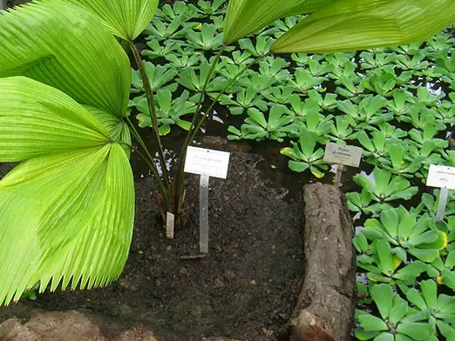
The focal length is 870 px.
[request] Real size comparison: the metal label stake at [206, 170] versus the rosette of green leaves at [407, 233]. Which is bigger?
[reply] In reality, between the metal label stake at [206, 170] and the rosette of green leaves at [407, 233], the bigger object is the metal label stake.
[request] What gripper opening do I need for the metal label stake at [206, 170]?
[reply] Side to side, the width of the metal label stake at [206, 170] is about 0.09 m.
